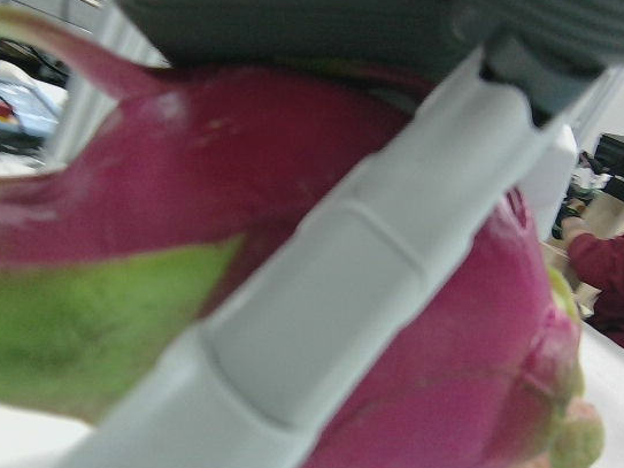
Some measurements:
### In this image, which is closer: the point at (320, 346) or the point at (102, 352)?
The nearer one is the point at (320, 346).

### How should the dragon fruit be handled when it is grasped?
It should be held around its body with gentle, even pressure, so that the skin is not bruised and the protruding scales are not torn.

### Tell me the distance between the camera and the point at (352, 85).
Roughly 0.101 metres.

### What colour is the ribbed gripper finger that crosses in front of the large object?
The ribbed gripper finger is a pale grey-white.

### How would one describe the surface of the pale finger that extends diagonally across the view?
Its surface is smooth and divided into segments by raised transverse ridges.

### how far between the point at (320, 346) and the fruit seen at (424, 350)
Straight line: 0.034 metres.

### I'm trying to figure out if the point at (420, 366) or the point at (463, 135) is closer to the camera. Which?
It looks like the point at (463, 135) is nearer.

